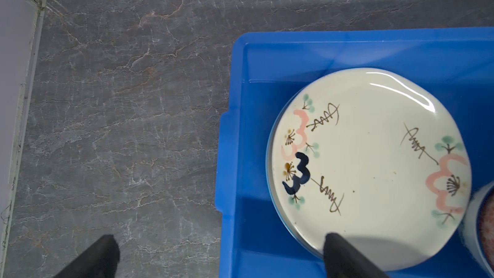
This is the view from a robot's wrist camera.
- For the next grasp on the cream scribbled plate at x=364, y=156, shift left or shift right?
- right
- Tell me the distance between the camera and the cream scribbled plate at x=364, y=156. I need it in inches.
- about 9.4 inches
